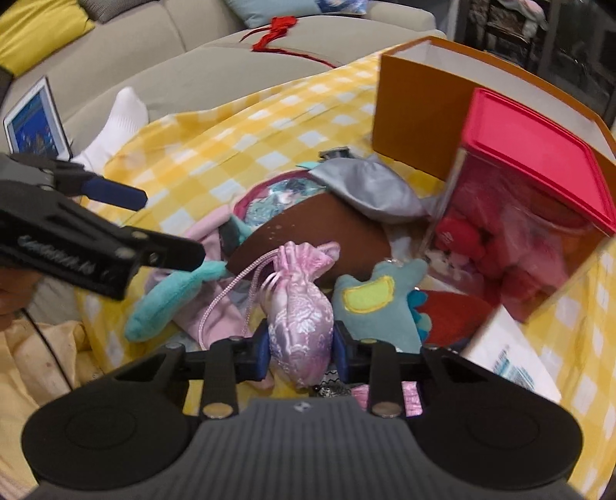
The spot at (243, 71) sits 49.9 centimetres from the camera.
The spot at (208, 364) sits 7.7 centimetres from the camera.
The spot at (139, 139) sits 31.1 centimetres from the camera.
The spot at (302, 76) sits 49.1 centimetres from the camera.
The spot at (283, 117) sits 36.0 centimetres from the camera.
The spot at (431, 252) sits 20.2 centimetres from the camera.
